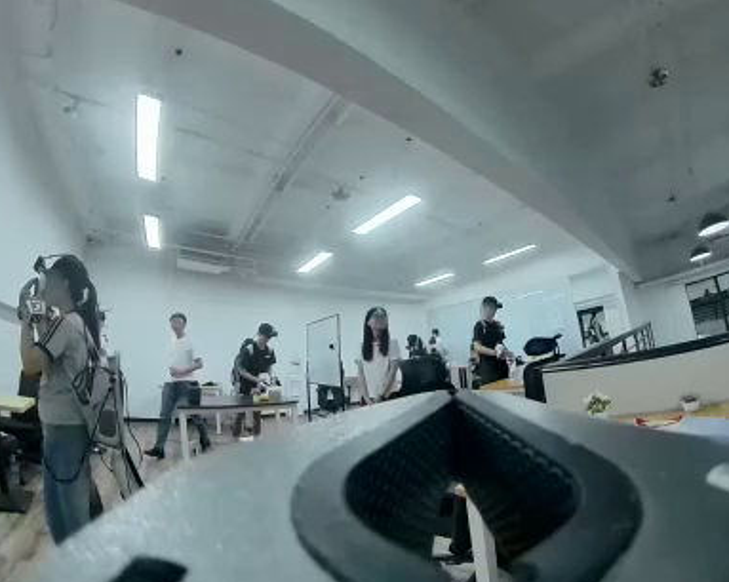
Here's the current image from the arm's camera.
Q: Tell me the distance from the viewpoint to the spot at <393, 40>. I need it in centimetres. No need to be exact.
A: Around 93 centimetres.
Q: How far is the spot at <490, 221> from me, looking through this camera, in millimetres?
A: I'd say 5162 millimetres.
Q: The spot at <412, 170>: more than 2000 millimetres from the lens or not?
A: Yes
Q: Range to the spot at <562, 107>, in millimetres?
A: Somewhere near 2222 millimetres.
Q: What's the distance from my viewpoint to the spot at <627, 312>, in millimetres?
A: It's 3852 millimetres away.
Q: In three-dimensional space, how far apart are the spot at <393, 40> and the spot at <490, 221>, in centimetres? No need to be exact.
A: About 487 centimetres, straight-line.
